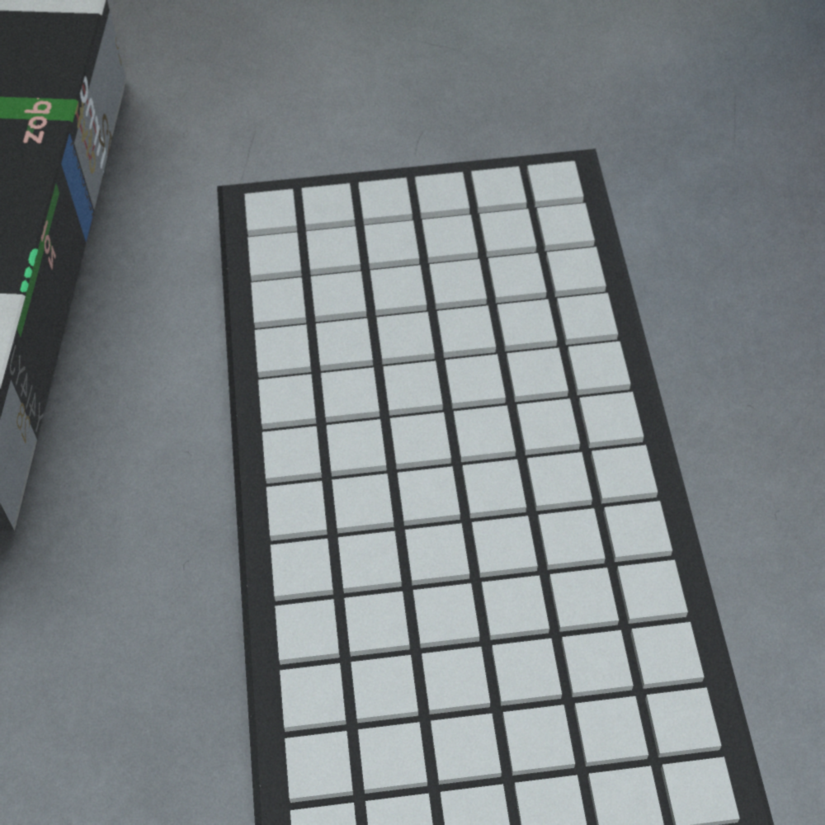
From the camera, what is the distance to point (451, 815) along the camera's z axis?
0.36m

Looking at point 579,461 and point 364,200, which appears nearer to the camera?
point 579,461

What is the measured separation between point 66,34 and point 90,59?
0.01 m

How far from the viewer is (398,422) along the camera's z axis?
42.2cm

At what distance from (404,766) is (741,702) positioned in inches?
3.58

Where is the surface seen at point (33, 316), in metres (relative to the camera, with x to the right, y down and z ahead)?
(-0.115, -0.029, 0.431)

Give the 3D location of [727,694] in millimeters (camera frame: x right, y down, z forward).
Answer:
(83, 74, 376)

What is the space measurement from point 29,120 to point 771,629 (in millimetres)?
280

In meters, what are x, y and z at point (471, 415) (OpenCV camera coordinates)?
(0.018, 0.001, 0.423)

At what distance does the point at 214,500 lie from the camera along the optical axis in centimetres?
42.8

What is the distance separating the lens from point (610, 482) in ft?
1.34

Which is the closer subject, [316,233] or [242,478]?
[242,478]

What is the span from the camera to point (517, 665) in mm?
378

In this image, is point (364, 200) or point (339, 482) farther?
point (364, 200)

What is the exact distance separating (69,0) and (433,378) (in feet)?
0.63

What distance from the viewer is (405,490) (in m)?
0.41

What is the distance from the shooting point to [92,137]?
48.6 centimetres

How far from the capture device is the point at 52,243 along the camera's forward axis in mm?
446

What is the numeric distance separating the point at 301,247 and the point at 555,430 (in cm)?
10.8

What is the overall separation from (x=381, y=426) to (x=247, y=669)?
0.278ft

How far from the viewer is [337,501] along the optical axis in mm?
407
